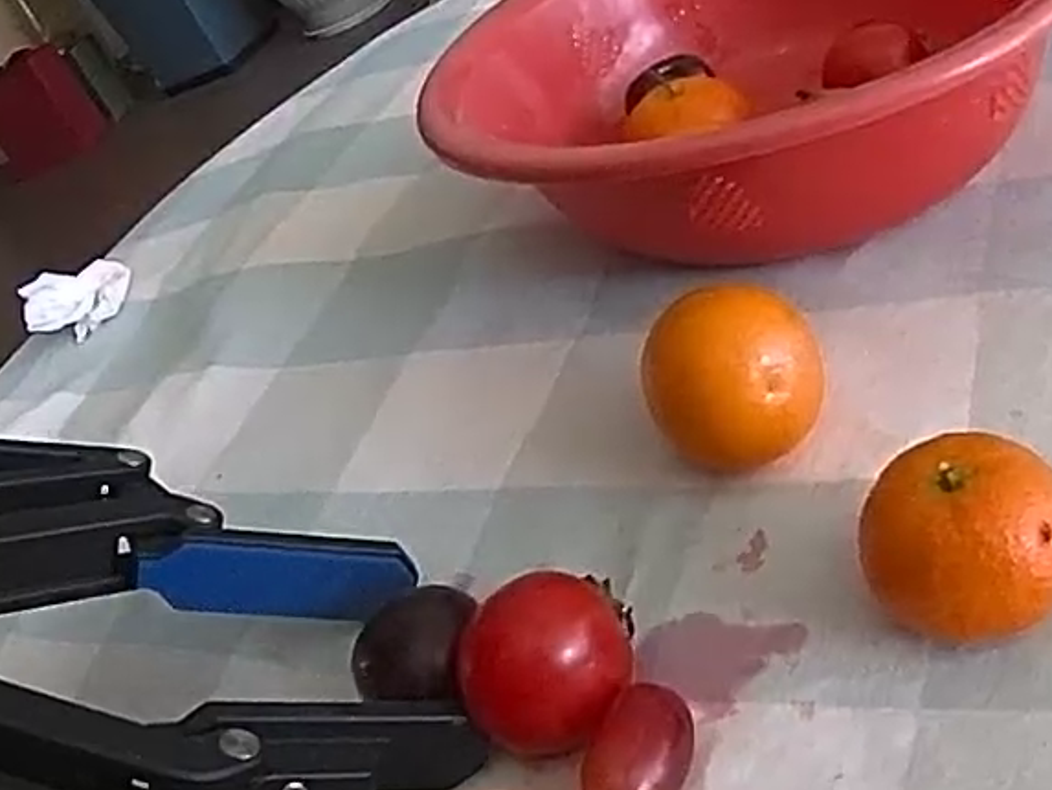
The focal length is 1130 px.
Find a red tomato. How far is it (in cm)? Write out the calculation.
Location: (538, 667)
Edge pixels: (489, 736), (597, 582)
Size in pixels = sqrt((597 - 489)**2 + (736 - 582)**2) = 188 px
Actual size ~ 3.4 cm
Distance = focal length * actual size / size in pixels = 1130 * 3.4 / 188 = 20.4 cm
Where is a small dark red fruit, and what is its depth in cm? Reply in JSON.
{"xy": [641, 750], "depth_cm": 18.8}
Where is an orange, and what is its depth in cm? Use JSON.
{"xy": [968, 517], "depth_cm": 17.5}
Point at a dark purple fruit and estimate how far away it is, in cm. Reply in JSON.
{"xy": [406, 651], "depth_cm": 21.4}
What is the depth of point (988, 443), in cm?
18.6
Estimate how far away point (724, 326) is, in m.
0.222
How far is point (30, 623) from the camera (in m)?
0.309
